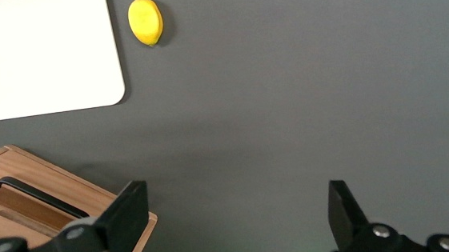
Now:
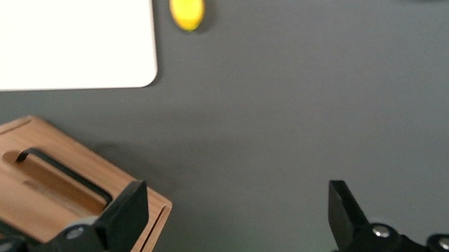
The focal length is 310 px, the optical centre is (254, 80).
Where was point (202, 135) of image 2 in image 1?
[177, 146]
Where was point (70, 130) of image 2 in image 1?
[48, 155]
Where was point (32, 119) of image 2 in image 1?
[8, 149]
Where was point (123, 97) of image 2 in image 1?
[96, 117]
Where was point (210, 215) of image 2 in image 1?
[197, 224]
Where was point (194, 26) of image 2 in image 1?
[155, 40]
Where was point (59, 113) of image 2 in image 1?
[35, 139]
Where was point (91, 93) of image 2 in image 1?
[64, 116]
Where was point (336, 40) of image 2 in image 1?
[297, 37]
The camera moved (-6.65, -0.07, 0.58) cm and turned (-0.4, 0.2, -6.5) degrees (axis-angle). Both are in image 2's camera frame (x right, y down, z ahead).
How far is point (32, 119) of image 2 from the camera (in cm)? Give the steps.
Match in image 1: (8, 149)
Lens distortion: small
Corrected for the turn = (8, 149) rotated by (0.4, -0.2, 6.5) degrees = (0, 119)
Parallax in x = 0 − 32 = -32 px
Pixels from centre = 0 − 254 = -254 px
Depth = (focal length × move right − pixels from centre × move ahead) / parallax = (310 × (-6.65) − (-254) × 0.58) / (-32) = (-2061.5 − (-147.32)) / (-32) = -1914.18 / (-32) = 59.8 cm
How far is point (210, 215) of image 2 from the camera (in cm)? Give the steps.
Match in image 1: (197, 224)
Lens distortion: small
Corrected for the turn = (197, 224) rotated by (0.4, -0.2, 6.5) degrees = (180, 214)
Parallax in x = 180 − 210 = -30 px
Pixels from centre = 180 − 254 = -74 px
Depth = (focal length × move right − pixels from centre × move ahead) / parallax = (310 × (-6.65) − (-74) × 0.58) / (-30) = (-2061.5 − (-42.92)) / (-30) = -2018.58 / (-30) = 67.3 cm
